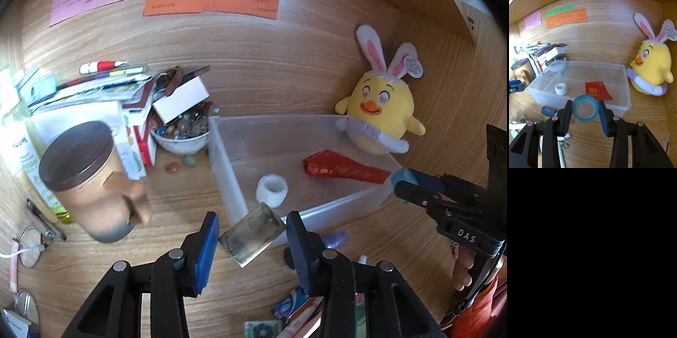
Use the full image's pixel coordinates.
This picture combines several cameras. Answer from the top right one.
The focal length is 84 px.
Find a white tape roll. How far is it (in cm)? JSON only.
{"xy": [561, 89], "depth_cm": 24.6}
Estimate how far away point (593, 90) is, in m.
0.212
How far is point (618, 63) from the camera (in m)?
0.336
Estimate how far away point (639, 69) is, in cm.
19.7
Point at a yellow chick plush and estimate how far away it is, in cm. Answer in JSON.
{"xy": [652, 69], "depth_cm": 16.1}
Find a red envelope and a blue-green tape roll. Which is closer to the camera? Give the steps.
Red envelope: pixel (597, 90), depth ≈ 21.1 cm
Blue-green tape roll: pixel (585, 108), depth ≈ 17.8 cm
Depths: 17.8 < 21.1
Answer: blue-green tape roll
